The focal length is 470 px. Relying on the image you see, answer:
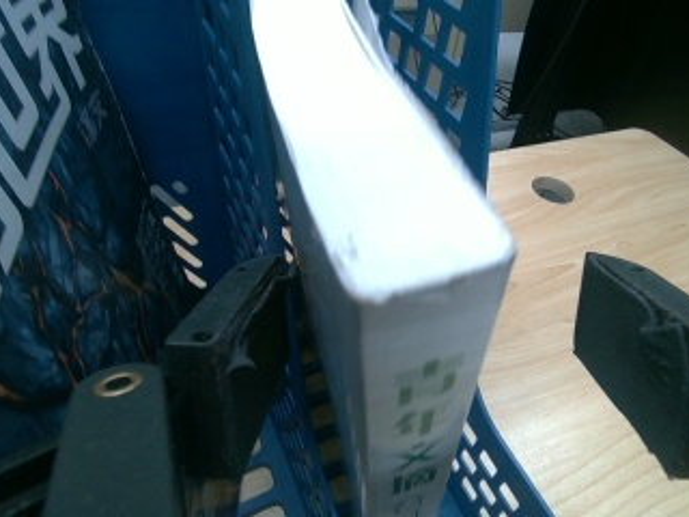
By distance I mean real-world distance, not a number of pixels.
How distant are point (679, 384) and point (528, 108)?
168.0cm

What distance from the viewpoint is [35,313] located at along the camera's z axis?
114 millimetres

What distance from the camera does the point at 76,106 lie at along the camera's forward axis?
6.45 inches

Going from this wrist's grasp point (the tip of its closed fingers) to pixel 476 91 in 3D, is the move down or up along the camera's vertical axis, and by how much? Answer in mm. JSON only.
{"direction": "up", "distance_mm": 69}

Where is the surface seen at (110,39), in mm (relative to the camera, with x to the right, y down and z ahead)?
(-92, -86, 192)

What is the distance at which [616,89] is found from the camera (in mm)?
1518

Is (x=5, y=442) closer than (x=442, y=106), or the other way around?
(x=5, y=442)

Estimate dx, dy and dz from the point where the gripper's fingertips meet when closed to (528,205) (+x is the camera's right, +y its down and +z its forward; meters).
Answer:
(0.179, -0.064, 0.376)

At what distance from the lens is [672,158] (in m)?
0.585

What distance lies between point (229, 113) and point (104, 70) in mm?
60

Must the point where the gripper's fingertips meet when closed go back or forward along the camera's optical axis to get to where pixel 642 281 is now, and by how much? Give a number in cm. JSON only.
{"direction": "back", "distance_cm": 3.1}

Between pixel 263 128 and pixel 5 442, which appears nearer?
pixel 5 442

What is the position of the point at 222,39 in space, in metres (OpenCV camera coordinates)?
(-0.040, -0.073, 0.160)

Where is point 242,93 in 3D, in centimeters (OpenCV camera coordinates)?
(-3.1, -5.1, 14.9)

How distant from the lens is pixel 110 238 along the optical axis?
17.2 centimetres

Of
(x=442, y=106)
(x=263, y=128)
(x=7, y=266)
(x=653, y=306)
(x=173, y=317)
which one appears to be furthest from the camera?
(x=173, y=317)

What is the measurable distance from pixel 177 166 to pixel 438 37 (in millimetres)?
141

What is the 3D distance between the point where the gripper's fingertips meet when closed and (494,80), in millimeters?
92

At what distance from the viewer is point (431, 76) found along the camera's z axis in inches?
7.96

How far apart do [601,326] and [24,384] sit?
0.120 metres

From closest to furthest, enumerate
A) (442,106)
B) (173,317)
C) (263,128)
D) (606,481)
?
(263,128) < (442,106) < (173,317) < (606,481)

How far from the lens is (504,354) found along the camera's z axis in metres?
0.353

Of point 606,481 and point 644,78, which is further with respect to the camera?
point 644,78

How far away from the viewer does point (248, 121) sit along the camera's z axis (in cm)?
15.7

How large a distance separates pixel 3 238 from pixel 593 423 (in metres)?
0.347

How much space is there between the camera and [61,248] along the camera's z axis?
0.437 feet

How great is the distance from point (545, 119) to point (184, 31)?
162.7 centimetres
